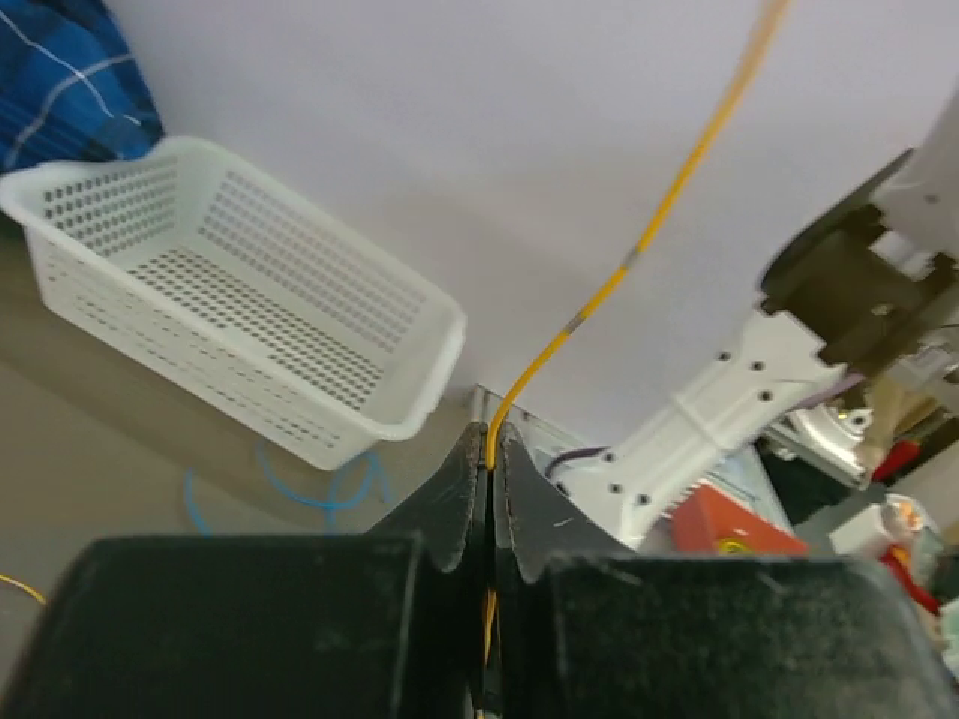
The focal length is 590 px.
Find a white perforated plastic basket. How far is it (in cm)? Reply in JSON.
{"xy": [182, 255], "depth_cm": 61.5}
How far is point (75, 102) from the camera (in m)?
0.460
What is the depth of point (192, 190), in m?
0.611
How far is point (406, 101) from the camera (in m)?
0.568
